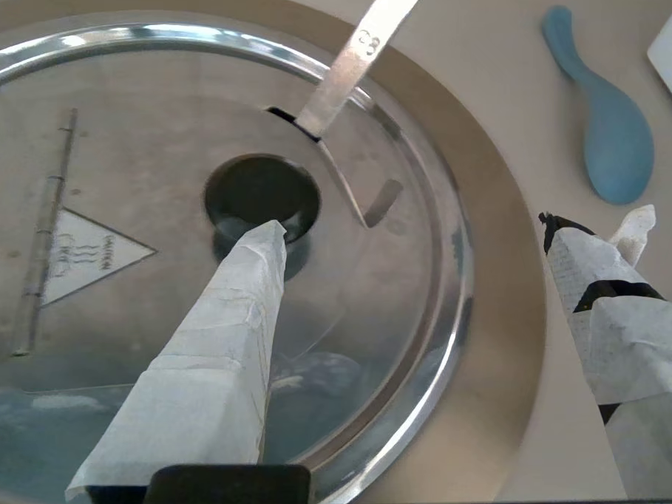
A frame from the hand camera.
For the point at (x=585, y=319) and the point at (x=611, y=60), whose distance to the camera is larger? Use a full sentence.
Answer: Between the point at (x=611, y=60) and the point at (x=585, y=319), the one that lies farther from the camera is the point at (x=611, y=60).
Depth estimate for the point at (x=269, y=80), please. Use a full sentence.
Answer: Measured from the camera, the point at (x=269, y=80) is 24.4 cm away.
Would you say the point at (x=83, y=114) or the point at (x=654, y=412) is farther from the camera? Use a full sentence.
Answer: Of the point at (x=83, y=114) and the point at (x=654, y=412), the one with the larger depth is the point at (x=83, y=114).
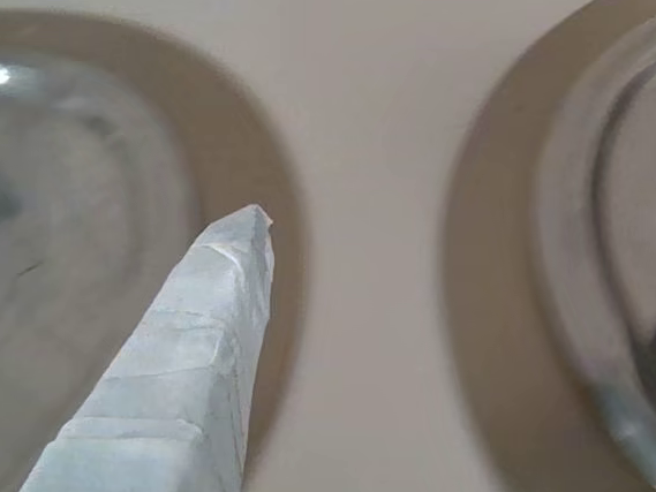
For the point at (x=518, y=179) and the point at (x=472, y=54), whose distance to the camera is larger? Use a full sentence.
Answer: Between the point at (x=472, y=54) and the point at (x=518, y=179), the one that lies farther from the camera is the point at (x=472, y=54).
Depth estimate for the point at (x=341, y=295), please. Use a full sentence.
Answer: Measured from the camera, the point at (x=341, y=295) is 22.4 cm away.
Would you say the point at (x=550, y=163) or the point at (x=204, y=59) is farther from the camera? Use a full sentence.
Answer: Of the point at (x=550, y=163) and the point at (x=204, y=59), the one with the larger depth is the point at (x=204, y=59).
